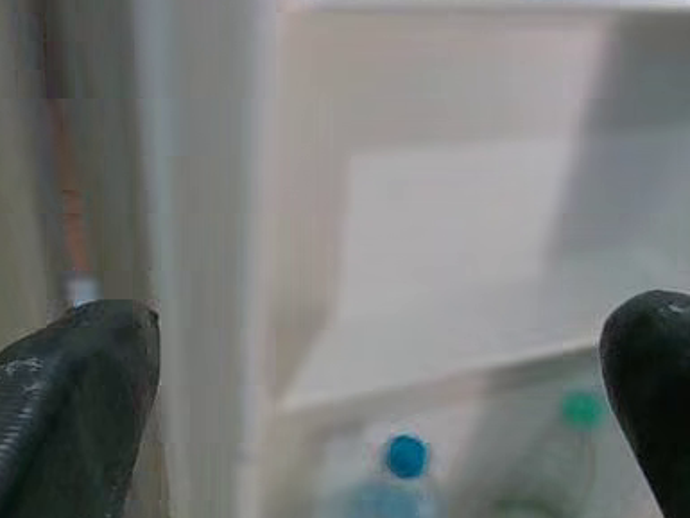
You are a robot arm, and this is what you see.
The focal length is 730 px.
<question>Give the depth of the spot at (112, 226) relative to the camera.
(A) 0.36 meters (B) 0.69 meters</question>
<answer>(A)</answer>
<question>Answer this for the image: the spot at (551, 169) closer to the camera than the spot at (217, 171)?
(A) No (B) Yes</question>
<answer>(A)</answer>
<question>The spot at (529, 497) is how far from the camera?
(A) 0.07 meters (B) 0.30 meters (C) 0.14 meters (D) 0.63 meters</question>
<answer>(D)</answer>
